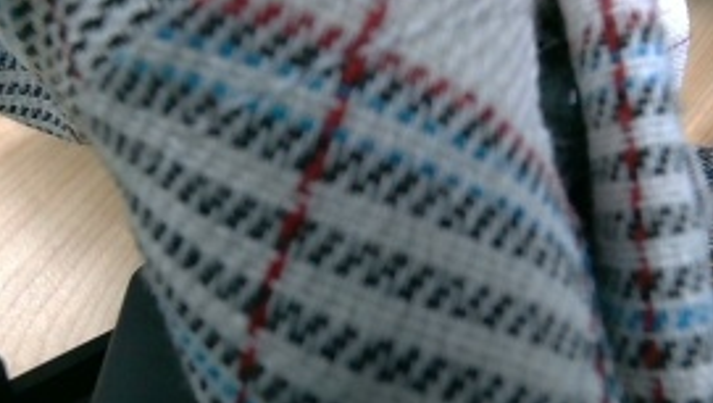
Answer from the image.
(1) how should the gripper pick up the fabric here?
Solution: Pinch a raised fold gently and lift slowly so it doesn't snag or drag.
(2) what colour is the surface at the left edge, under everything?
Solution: Light tan, like pale wood
(3) Report the depth value at the cloth at pixel <377, 177>. Measure in cm.
Solution: roughly 4.8 cm
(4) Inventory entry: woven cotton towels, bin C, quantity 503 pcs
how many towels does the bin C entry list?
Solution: The entry lists 503 pcs.
(5) in the picture how much farther away the surface at <711, 9> is than the surface at <293, 264>
Measure in cm.
Solution: roughly 21.9 cm
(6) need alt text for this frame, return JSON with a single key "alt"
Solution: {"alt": "Blurry close-up of a folded patterned cloth above a pale wood-look surface"}
